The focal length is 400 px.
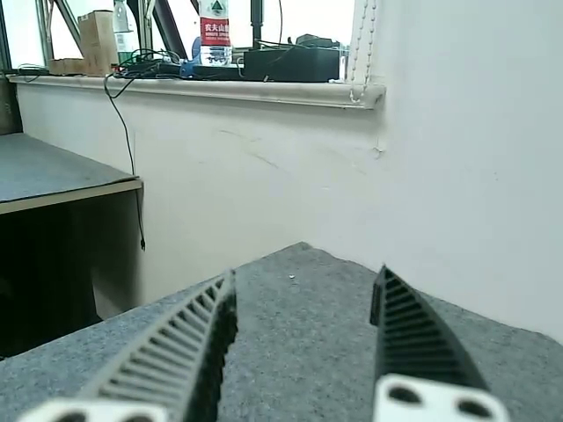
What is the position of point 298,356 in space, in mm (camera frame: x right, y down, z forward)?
(19, 146, 401)

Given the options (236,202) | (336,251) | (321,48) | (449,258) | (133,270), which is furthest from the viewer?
(133,270)

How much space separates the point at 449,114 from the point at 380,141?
93 millimetres

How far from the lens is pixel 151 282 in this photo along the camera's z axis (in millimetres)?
1110

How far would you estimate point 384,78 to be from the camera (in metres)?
0.497

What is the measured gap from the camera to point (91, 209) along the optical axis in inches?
51.41

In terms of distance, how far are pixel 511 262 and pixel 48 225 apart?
1098 millimetres

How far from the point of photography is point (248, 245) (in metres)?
0.766

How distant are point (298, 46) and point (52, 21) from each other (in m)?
1.473

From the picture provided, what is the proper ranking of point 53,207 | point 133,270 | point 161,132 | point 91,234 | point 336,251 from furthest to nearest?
point 91,234, point 133,270, point 53,207, point 161,132, point 336,251

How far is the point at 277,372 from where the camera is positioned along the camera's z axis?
380 millimetres

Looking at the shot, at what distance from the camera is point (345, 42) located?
23.54 inches

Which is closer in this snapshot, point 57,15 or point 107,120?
point 107,120

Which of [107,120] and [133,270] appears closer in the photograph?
[107,120]

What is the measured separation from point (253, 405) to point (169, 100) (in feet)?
2.224

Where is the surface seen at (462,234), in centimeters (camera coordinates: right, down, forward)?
(21.9, 2.6, 47.8)

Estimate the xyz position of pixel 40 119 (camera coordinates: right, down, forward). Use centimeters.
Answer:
(-88.2, -34.3, 146.4)

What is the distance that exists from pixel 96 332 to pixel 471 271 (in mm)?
438

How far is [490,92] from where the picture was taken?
1.375ft

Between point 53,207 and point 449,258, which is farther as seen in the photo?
point 53,207

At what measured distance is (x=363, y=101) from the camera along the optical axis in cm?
49.6

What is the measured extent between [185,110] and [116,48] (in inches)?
23.36

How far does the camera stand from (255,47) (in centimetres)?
69.7
